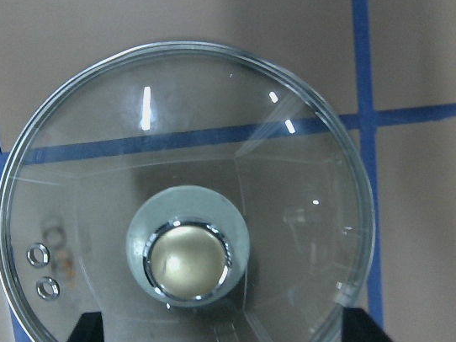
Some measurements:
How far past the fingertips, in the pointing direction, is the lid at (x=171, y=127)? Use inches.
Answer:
Approximately 4.2 inches.
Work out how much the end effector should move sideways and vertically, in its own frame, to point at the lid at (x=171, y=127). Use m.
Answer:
Left: 0.024 meters, then up: 0.081 meters.
